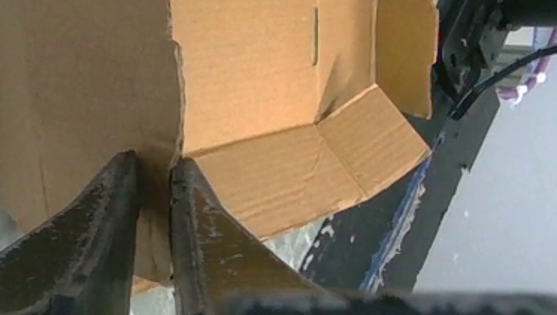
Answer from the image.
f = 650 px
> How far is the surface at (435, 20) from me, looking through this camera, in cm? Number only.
33.7
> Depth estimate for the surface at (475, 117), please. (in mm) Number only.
494
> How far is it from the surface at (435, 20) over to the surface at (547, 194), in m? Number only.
0.371
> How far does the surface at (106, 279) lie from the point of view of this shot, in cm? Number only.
9.7
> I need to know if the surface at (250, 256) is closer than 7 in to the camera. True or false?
True
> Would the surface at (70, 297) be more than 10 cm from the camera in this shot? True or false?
False
